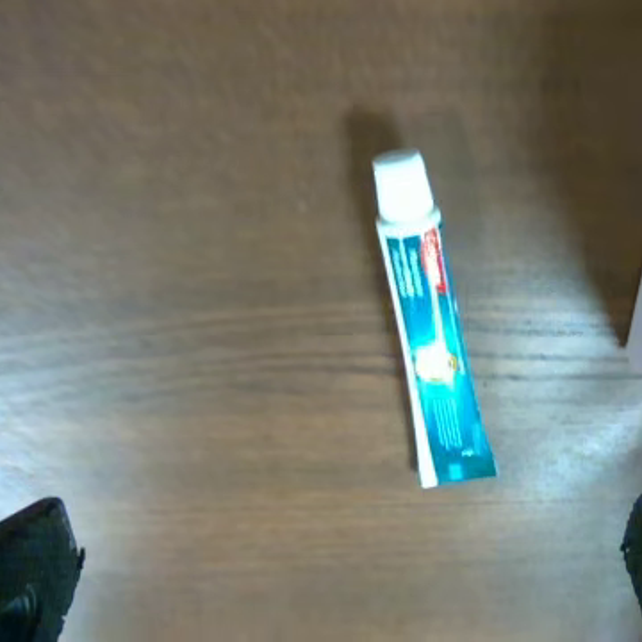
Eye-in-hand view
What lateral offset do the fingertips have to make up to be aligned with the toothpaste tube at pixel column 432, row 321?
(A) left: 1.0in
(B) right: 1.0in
B
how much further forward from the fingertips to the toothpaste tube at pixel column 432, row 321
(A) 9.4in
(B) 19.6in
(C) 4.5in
C
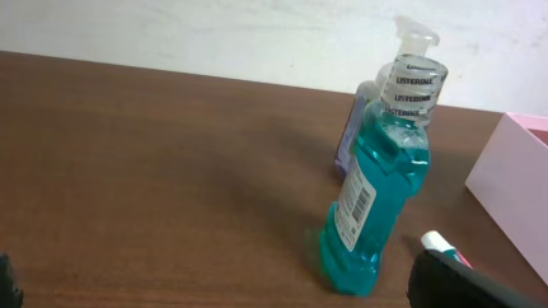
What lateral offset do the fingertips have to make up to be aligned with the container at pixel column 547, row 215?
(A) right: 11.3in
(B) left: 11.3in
A
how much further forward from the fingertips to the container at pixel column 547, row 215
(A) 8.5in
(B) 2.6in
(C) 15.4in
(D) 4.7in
A
